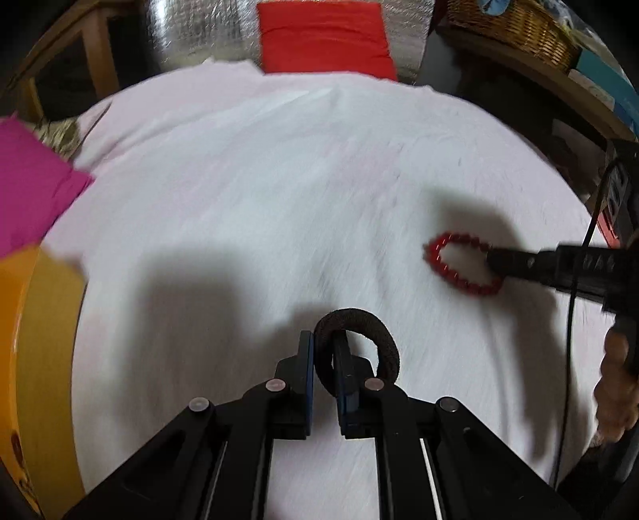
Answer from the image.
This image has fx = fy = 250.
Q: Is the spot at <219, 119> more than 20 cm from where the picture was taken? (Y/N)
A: Y
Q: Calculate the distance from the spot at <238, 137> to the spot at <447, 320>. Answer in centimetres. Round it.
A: approx 29 cm
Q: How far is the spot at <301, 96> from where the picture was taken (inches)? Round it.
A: Estimated at 14 in.
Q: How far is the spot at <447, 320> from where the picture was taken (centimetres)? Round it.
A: I'd say 14 cm.
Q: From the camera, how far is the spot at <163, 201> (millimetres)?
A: Estimated at 199 mm.
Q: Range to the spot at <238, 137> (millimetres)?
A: Roughly 258 mm.
